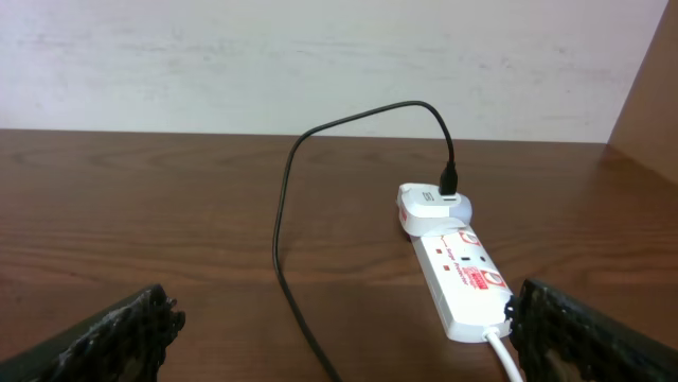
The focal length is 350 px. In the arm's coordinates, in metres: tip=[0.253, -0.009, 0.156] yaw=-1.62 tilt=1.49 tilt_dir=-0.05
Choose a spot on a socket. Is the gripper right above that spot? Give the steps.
Socket: at (461, 277)
Spot straight below the gripper: below the picture
Offset right in the picture ≈ 0.111 m
Offset up in the picture ≈ 0.160 m
Picture right, in the arm's axes = (cos(yaw), sin(yaw)) = (cos(-1.62), sin(-1.62)) = (-0.049, -0.999)
Picture up, in the arm's axes = (-sin(yaw), cos(yaw)) = (0.999, -0.049)
Move = offset right × picture right + offset up × picture up = 0.111 × (-0.049, -0.999) + 0.160 × (0.999, -0.049) = (0.154, -0.119) m
New position = tip + move = (0.253, -0.009) + (0.154, -0.119) = (0.407, -0.128) m
Length of the move = √(0.154² + (-0.119)²) = 0.195 m
Lined up (within 0.02 m)? 0.195 ≥ 0.02, so no
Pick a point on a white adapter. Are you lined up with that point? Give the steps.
White adapter: at (430, 207)
Spot straight below the gripper: below the picture
Offset right in the picture ≈ 0.093 m
Offset up in the picture ≈ 0.222 m
Picture right, in the arm's axes = (cos(yaw), sin(yaw)) = (cos(-1.62), sin(-1.62)) = (-0.049, -0.999)
Picture up, in the arm's axes = (-sin(yaw), cos(yaw)) = (0.999, -0.049)
Move = offset right × picture right + offset up × picture up = 0.093 × (-0.049, -0.999) + 0.222 × (0.999, -0.049) = (0.217, -0.104) m
New position = tip + move = (0.253, -0.009) + (0.217, -0.104) = (0.470, -0.113) m
Length of the move = √(0.217² + (-0.104)²) = 0.241 m
Lined up (within 0.02 m)? 0.241 ≥ 0.02, so no
